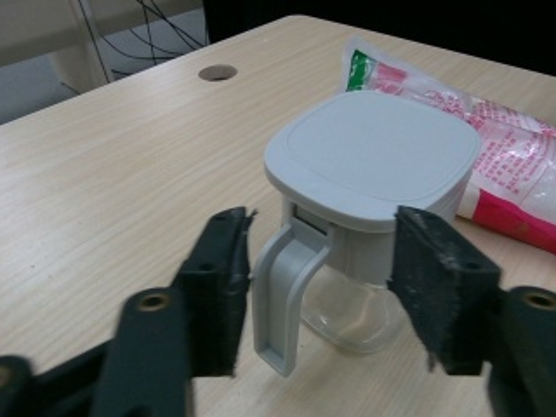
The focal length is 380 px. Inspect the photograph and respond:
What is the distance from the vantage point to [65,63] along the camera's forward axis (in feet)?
5.71

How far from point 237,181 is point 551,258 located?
0.24m

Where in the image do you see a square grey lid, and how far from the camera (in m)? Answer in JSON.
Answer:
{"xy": [370, 152], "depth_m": 0.151}

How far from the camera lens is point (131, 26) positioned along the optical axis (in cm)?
153.1

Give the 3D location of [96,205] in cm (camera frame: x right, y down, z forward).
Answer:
(-14.4, -0.2, 30.4)

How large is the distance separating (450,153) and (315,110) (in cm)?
6.2

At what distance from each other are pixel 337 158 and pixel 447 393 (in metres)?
0.14

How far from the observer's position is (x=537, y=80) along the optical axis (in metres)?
0.44

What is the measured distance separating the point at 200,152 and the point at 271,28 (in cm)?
34.2

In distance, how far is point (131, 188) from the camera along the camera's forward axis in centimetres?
31.8

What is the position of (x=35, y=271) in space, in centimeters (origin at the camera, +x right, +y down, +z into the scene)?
(-16.2, 4.2, 25.7)

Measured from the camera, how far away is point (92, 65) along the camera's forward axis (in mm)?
1530

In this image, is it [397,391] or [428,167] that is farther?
[397,391]

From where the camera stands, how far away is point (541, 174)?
0.23 m

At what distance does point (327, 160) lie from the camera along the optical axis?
14.8 cm

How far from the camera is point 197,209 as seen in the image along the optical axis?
0.30 m

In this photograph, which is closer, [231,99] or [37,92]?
[231,99]

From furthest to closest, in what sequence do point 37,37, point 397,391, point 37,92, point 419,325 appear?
point 37,92
point 37,37
point 397,391
point 419,325
